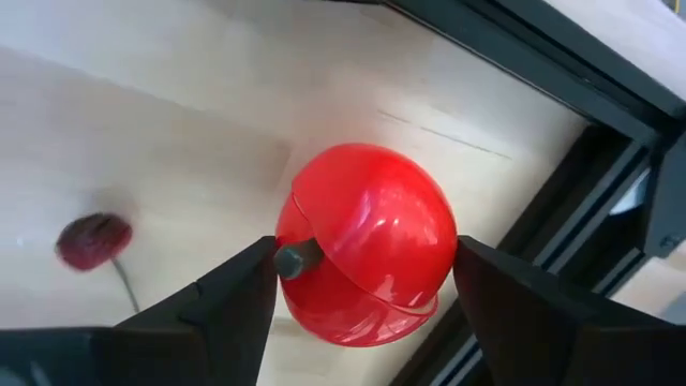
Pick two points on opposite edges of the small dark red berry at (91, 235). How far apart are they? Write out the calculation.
Physical size ≈ 1.6 cm
Edge pixels: (82, 217), (104, 261)
Apparent size = sqrt((104 - 82)^2 + (261 - 217)^2) = 49 px
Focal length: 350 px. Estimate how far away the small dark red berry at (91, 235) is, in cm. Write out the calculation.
Depth = focal length * physical size / apparent size = 350 * 1.6 / 49 = 11.4 cm
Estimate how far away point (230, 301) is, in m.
0.065
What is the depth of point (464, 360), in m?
0.191
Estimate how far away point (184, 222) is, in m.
0.132
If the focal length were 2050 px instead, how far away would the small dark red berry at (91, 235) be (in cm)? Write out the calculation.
Depth = focal length * physical size / apparent size = 2050 * 1.6 / 49 = 66.9 cm
